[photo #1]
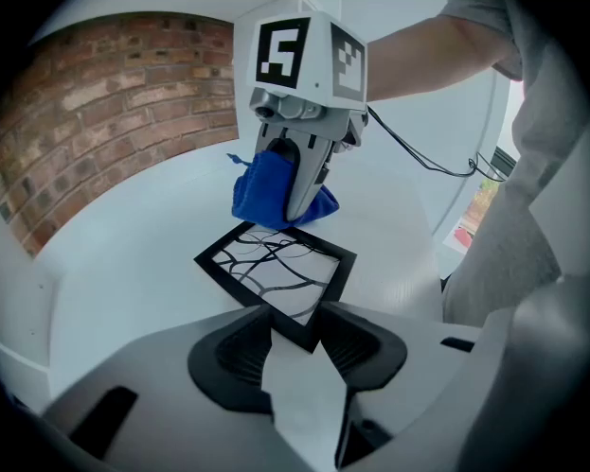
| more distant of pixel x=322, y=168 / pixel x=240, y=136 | pixel x=240, y=136 |
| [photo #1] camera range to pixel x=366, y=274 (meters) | 0.15 |
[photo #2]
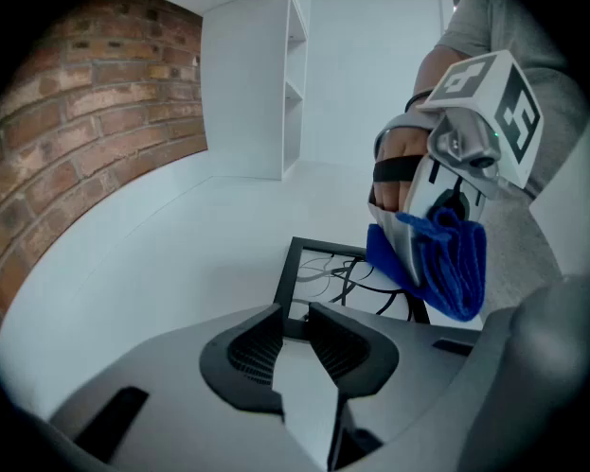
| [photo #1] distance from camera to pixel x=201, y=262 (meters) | 0.14 |
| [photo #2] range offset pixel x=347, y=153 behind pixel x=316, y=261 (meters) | 0.37 |
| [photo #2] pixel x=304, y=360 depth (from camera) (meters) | 0.09 |
